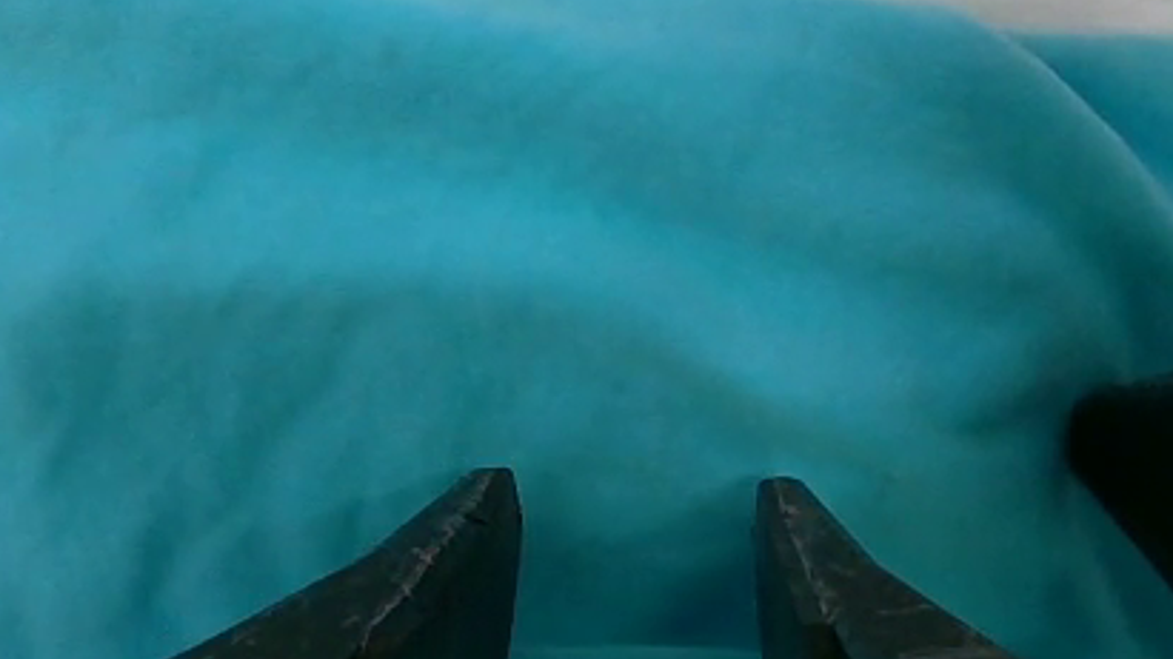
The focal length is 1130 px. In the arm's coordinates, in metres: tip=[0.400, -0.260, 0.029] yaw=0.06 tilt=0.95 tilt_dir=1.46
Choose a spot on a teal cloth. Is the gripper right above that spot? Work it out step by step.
Teal cloth: pixel (184, 258)
Spot straight below the gripper: (627, 500)
Gap right in the picture ≈ -0.058 m
Gap up in the picture ≈ 0.032 m
Picture right, in the arm's axes = (cos(yaw), sin(yaw)) = (cos(0.06), sin(0.06)) = (0.998, 0.060)
Picture up, in the arm's axes = (-sin(yaw), cos(yaw)) = (-0.060, 0.998)
Move = gap right * picture right + gap up * picture up = -0.058 * (0.998, 0.060) + 0.032 * (-0.060, 0.998) = (-0.060, 0.028) m
Target = tip + move = (0.400, -0.260) + (-0.060, 0.028) = (0.340, -0.232) m
Length of the move = sqrt((-0.060)^2 + 0.028^2) = 0.066 m
Lined up (within 0.02 m)? 0.066 >= 0.02, so no
